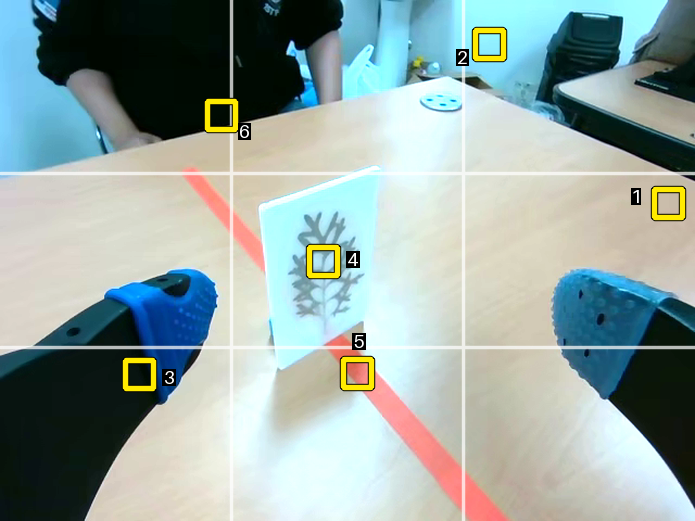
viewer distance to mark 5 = 34 centimetres
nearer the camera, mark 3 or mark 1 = mark 3
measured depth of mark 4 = 30 centimetres
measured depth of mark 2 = 230 centimetres
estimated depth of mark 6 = 88 centimetres
